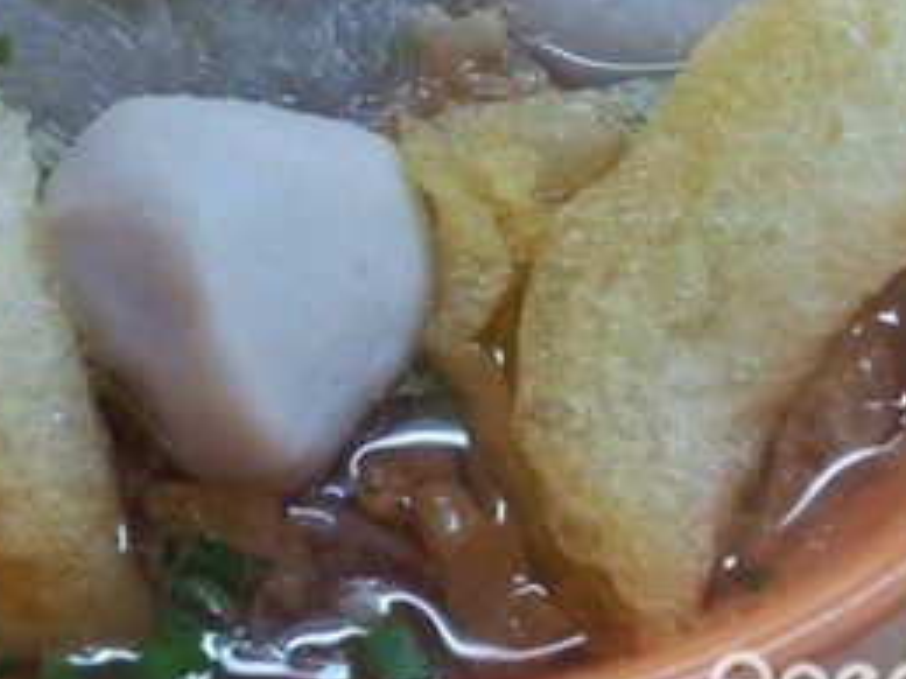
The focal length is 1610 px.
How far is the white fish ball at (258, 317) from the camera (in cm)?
16.0
